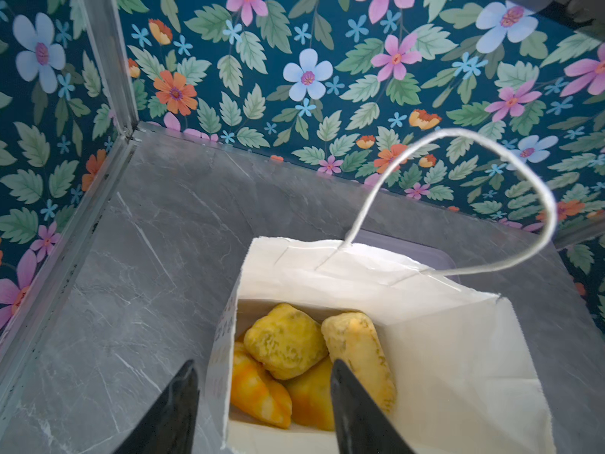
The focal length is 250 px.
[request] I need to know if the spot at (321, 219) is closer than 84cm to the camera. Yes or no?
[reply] yes
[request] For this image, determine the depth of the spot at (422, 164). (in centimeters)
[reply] about 64.5cm
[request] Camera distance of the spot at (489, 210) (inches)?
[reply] about 30.5in
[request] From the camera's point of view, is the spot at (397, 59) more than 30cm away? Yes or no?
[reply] yes
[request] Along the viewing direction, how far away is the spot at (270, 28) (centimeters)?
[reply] about 41.0cm
